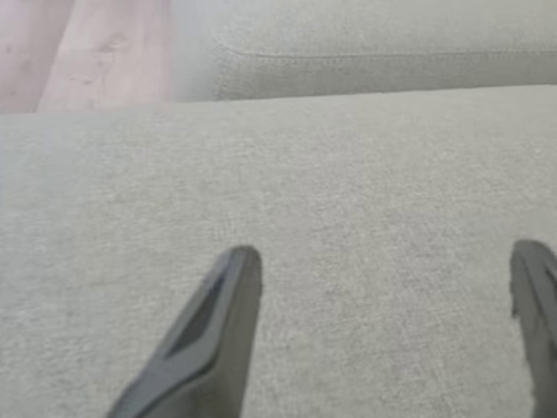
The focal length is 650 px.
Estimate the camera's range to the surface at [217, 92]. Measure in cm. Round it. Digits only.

66

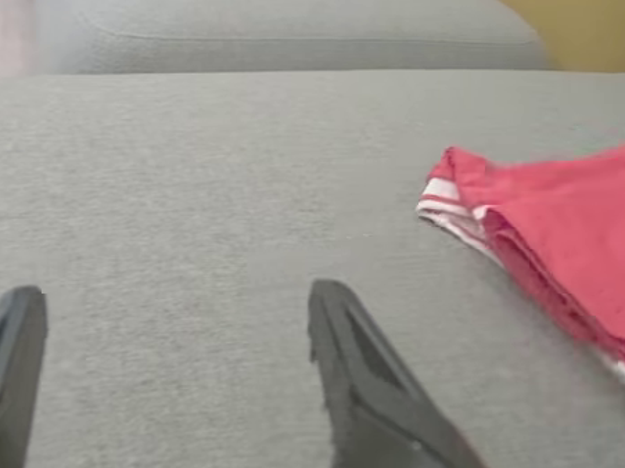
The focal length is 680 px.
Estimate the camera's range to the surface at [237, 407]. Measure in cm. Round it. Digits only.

22

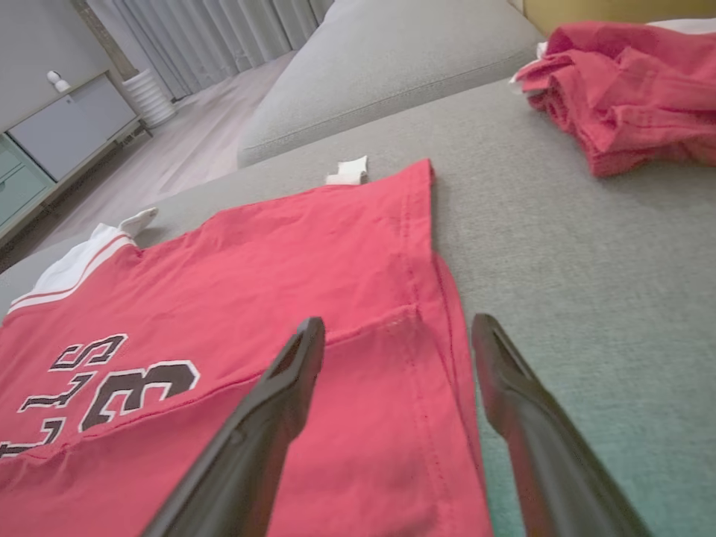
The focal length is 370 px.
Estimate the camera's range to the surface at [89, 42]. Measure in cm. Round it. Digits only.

303

